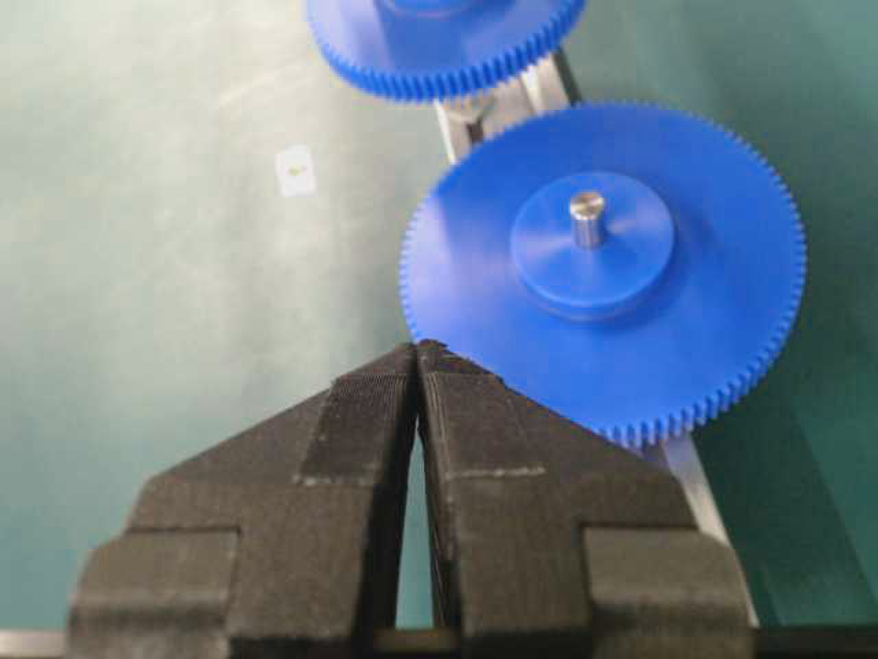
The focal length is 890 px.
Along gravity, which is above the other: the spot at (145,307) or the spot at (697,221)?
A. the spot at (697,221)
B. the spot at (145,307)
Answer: A
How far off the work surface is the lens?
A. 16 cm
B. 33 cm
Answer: B
